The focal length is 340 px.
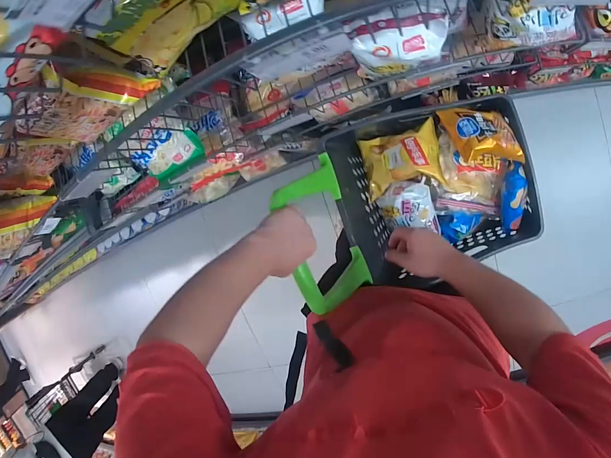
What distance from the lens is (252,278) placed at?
0.410 m

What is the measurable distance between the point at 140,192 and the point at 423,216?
750mm

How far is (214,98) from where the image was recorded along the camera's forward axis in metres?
0.810

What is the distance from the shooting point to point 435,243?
1.666ft

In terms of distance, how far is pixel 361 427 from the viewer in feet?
0.777

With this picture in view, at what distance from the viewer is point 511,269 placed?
1141 mm

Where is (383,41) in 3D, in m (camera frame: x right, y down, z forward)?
(0.089, -0.261, 0.408)

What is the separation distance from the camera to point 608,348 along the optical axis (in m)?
1.010

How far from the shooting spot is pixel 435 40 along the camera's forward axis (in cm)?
40.3

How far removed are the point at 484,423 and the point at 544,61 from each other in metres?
0.933

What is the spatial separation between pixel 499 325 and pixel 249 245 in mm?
345

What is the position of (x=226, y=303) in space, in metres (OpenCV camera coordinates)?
(-0.092, 0.081, 0.373)

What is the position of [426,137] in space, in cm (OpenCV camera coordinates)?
(26.7, -21.9, 73.2)

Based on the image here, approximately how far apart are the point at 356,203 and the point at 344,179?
63 millimetres

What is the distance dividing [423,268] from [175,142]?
23.17 inches

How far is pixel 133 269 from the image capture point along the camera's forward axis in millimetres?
1666

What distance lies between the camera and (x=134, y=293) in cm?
175.9
